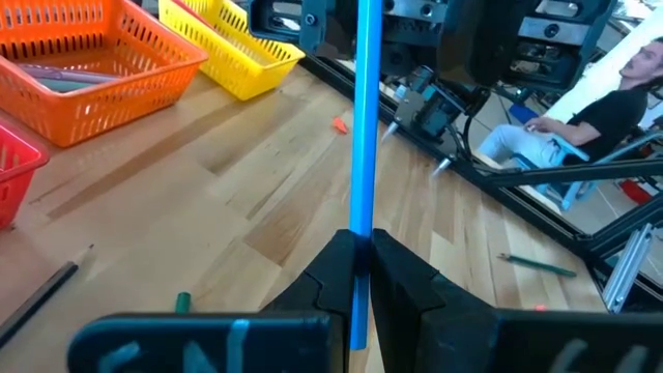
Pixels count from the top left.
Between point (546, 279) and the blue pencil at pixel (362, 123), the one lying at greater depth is point (546, 279).
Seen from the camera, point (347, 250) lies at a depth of 8.8 cm.
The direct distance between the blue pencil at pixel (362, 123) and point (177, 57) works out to 29.8 cm.
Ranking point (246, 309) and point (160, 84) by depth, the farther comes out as point (160, 84).
